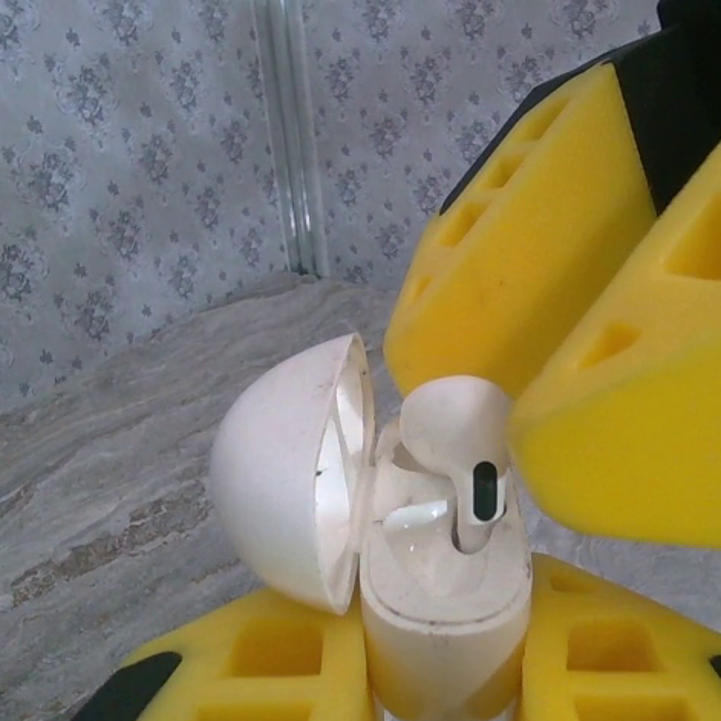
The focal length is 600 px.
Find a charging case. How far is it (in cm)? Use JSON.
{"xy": [323, 512], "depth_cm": 6.1}
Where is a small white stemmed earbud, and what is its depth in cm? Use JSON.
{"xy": [452, 420], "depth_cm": 7.5}
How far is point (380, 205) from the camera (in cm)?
77.6
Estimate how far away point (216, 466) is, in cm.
6.8
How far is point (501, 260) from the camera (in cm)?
9.5
